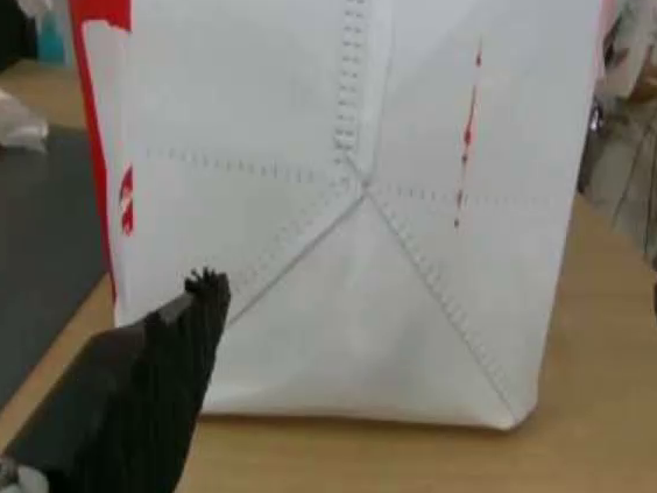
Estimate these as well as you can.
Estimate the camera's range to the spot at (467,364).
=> 10.4 in
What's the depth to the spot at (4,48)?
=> 31.3 in
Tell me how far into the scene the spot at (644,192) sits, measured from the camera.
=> 60.2 in
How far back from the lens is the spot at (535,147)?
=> 9.5 in
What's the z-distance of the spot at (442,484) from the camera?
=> 10.1 in
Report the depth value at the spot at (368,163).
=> 9.6 in
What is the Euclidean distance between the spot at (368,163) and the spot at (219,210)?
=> 2.6 in
